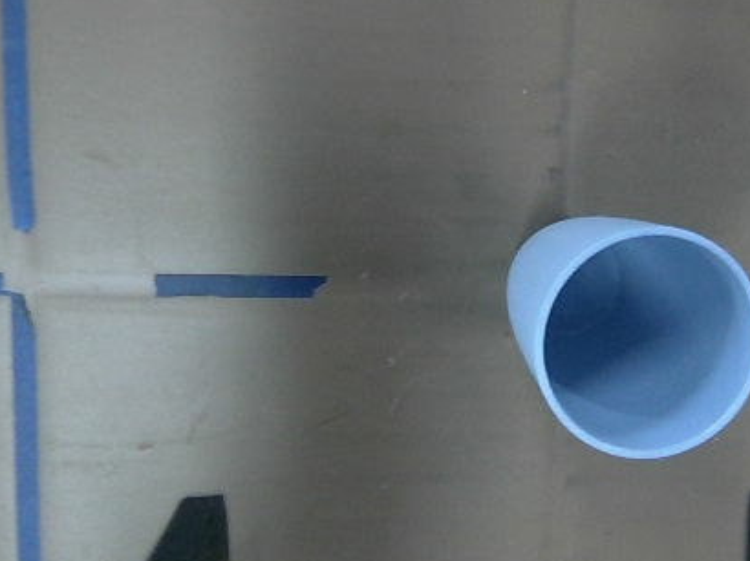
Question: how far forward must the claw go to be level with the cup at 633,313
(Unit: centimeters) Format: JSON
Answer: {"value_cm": 20.7}

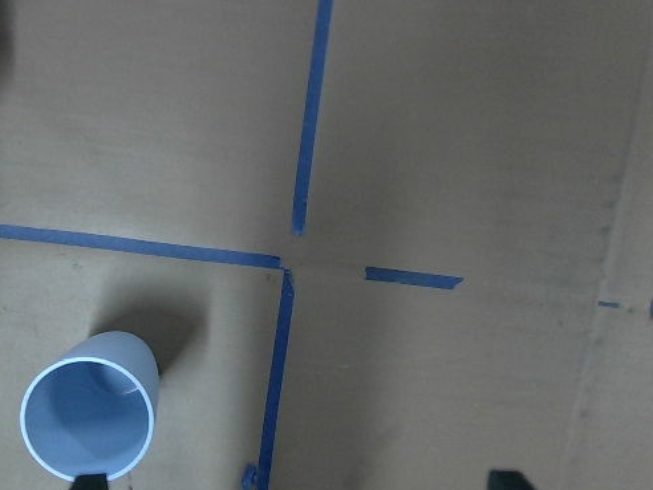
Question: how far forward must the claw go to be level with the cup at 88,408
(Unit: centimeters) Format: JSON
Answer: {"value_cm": 27.3}

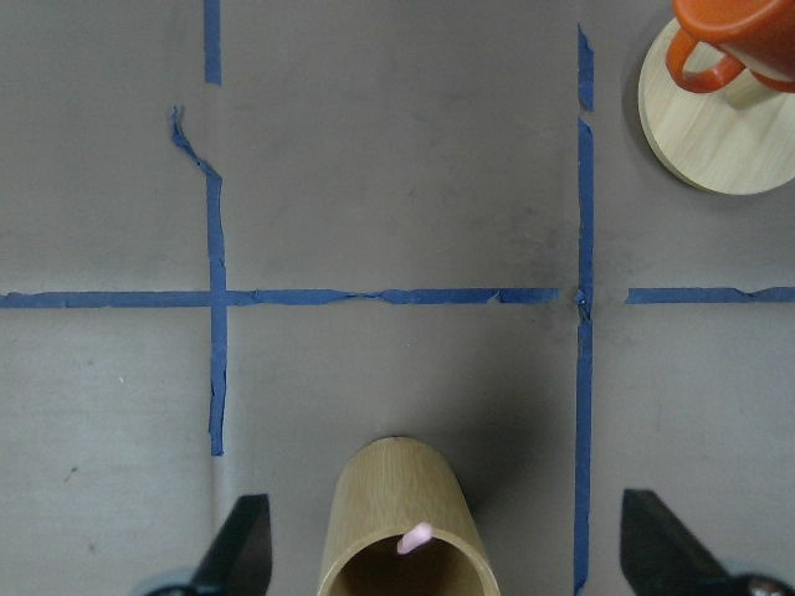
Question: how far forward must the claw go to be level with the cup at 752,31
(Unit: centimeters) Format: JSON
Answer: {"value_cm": 7.7}

